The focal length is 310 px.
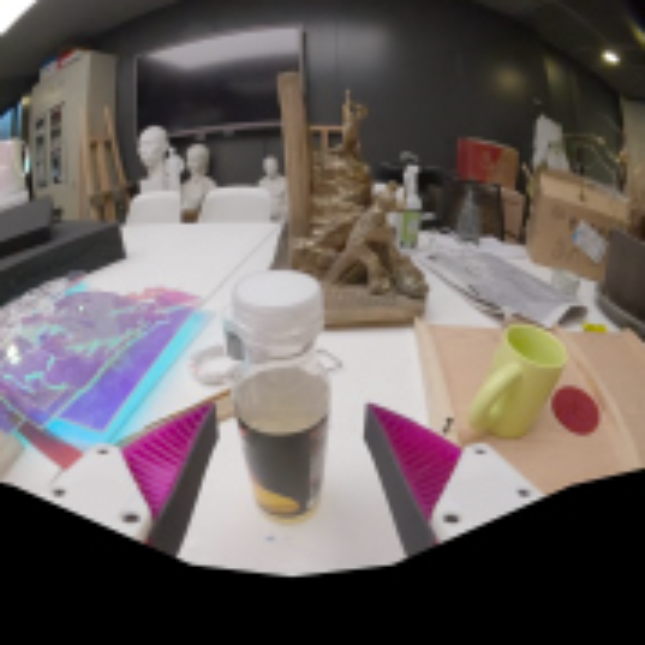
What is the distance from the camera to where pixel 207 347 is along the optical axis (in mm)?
390

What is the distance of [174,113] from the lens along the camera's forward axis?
1.92m

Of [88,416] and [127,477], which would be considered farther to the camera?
[88,416]

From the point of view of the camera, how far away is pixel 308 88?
1.90 metres

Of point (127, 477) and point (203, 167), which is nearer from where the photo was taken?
point (127, 477)

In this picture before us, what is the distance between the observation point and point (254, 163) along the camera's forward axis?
2.23m

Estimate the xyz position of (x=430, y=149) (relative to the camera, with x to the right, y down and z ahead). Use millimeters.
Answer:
(880, -1316, 2088)

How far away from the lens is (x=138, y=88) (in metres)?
1.77

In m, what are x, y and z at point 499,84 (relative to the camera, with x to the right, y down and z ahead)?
(1.570, -1.905, 1.709)

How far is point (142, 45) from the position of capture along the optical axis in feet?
5.19

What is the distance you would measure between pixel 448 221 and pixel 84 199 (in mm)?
2844

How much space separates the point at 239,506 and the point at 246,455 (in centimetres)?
8.9

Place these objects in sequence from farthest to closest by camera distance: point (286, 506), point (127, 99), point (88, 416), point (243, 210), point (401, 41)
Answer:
point (127, 99), point (401, 41), point (243, 210), point (88, 416), point (286, 506)

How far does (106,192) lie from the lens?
1.98 m

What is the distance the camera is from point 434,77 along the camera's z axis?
1776mm

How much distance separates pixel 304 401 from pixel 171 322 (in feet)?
1.04

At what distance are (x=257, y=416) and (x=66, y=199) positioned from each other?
307.3 cm

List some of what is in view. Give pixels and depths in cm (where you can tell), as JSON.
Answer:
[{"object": "small bottle", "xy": [279, 394], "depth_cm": 14.2}, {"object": "white table", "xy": [380, 376], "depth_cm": 37.4}, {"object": "tan board", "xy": [574, 387]}, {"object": "light green cup", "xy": [524, 380], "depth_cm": 23.9}, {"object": "small red-shaded lamp", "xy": [477, 160], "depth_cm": 172.8}]
